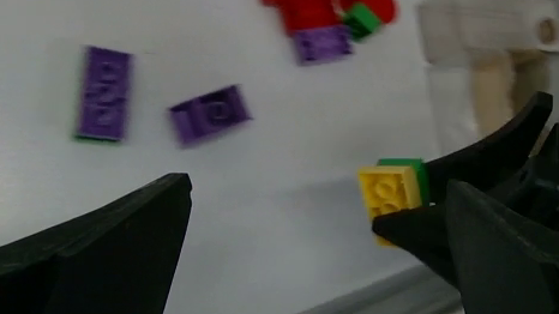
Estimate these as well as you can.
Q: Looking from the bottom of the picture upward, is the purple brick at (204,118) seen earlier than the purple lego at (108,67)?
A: yes
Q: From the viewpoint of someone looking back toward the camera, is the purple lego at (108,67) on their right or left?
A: right
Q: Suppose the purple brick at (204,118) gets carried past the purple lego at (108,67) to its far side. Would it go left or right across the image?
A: left
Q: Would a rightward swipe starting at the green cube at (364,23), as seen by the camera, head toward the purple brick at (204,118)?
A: no
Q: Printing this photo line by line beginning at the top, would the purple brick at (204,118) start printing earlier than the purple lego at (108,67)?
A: no
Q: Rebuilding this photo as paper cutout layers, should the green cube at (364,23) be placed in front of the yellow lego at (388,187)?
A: no
